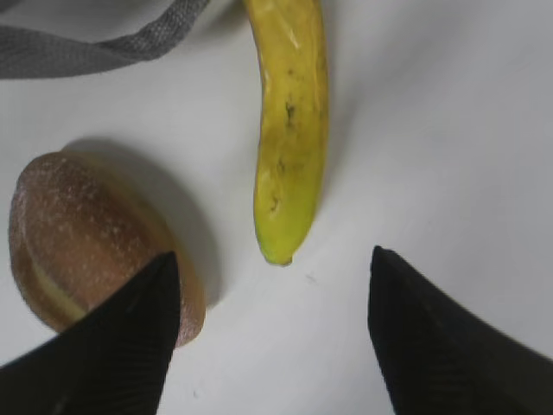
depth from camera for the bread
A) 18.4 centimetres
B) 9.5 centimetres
A
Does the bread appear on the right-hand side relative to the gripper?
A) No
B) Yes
A
